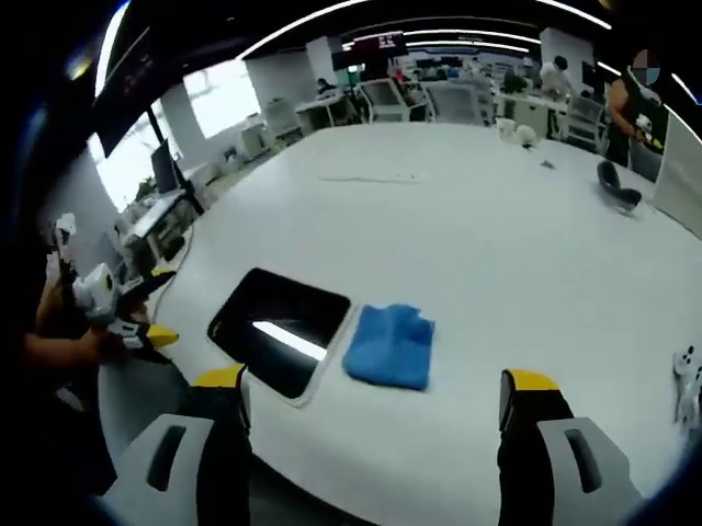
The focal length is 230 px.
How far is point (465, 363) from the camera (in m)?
0.226
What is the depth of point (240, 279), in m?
0.397
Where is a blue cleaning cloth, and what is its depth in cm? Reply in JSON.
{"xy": [388, 353], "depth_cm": 23.3}
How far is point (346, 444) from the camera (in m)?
0.191
